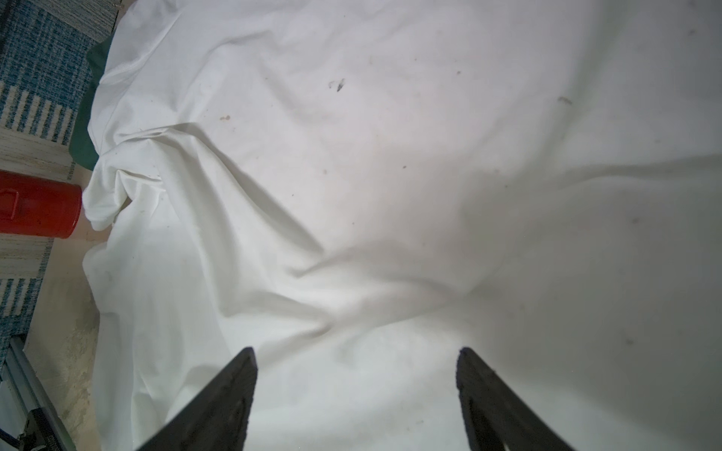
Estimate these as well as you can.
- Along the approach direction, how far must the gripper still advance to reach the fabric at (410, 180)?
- 9.7 centimetres.
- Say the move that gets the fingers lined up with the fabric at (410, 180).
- Right 3.6 centimetres, up 3.6 centimetres.
